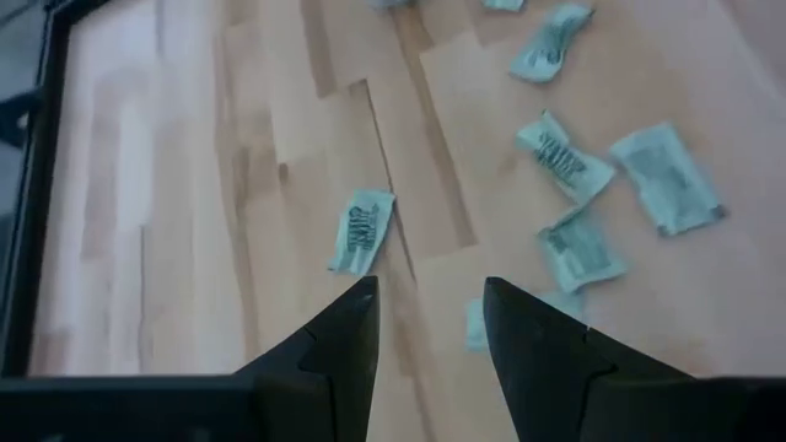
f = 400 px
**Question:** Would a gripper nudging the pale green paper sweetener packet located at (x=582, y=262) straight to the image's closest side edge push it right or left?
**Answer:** Right.

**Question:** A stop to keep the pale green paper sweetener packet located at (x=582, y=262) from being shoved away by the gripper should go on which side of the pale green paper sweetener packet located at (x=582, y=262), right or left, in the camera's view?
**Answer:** Right.

